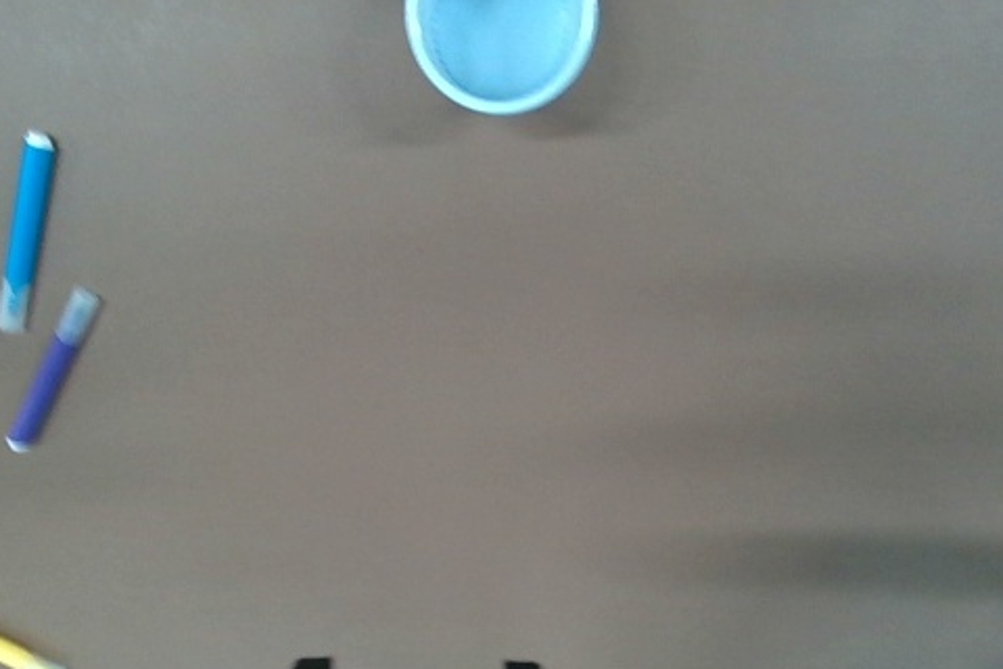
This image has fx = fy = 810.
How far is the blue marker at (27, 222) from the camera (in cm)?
55.1
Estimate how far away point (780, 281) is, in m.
0.52
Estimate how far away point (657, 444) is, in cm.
56.9
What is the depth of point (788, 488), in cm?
57.8
